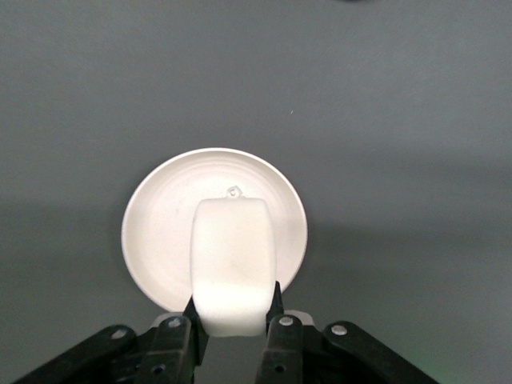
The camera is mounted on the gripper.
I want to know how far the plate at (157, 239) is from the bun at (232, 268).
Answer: I'd say 23.9 centimeters.
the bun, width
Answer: I'd estimate 3.5 centimeters.
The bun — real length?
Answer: Around 6.0 centimeters long.
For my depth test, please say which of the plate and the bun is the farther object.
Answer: The plate is farther.
